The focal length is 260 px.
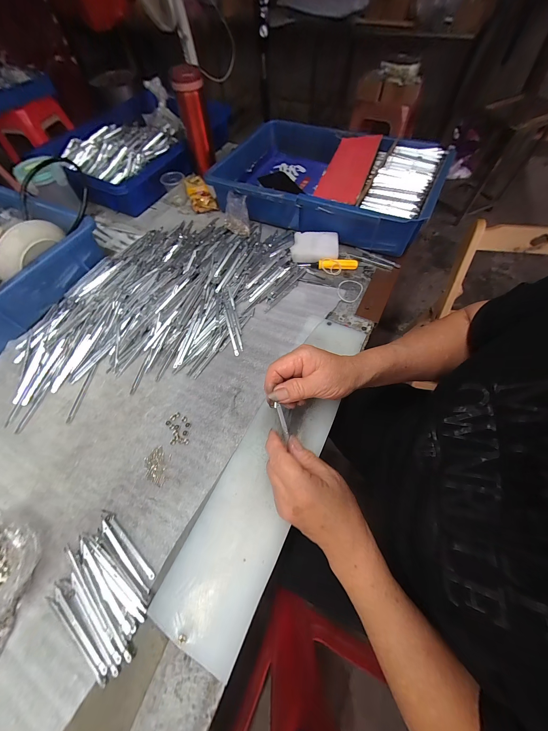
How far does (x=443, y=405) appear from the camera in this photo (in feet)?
0.82

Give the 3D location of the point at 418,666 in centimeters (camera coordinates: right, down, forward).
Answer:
(10.9, 22.7, 19.3)

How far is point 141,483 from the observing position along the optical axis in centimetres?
30.7

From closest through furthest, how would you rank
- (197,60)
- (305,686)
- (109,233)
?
(305,686), (109,233), (197,60)

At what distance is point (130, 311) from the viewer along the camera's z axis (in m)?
0.40

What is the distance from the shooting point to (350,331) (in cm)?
39.4

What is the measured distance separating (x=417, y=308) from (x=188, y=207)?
1.02m

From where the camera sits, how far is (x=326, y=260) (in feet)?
1.49

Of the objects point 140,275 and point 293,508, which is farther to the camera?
point 140,275

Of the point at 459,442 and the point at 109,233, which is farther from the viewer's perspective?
the point at 109,233

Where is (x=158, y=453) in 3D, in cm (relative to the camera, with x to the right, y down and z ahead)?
(-14.5, 11.1, 32.3)

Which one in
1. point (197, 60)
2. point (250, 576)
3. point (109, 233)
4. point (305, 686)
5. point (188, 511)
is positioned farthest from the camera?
point (197, 60)

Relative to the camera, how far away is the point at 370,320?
40.4cm

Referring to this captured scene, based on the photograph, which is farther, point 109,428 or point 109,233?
point 109,233

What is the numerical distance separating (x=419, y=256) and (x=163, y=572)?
152.0 centimetres

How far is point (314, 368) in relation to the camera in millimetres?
260

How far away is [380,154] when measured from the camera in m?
0.53

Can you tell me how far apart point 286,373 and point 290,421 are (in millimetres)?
91

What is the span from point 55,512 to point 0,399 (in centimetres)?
19.4

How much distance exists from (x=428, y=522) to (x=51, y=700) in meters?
0.36

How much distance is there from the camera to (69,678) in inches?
9.02

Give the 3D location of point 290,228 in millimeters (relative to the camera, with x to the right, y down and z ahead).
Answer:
(33, -277, 519)

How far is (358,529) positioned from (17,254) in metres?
0.56
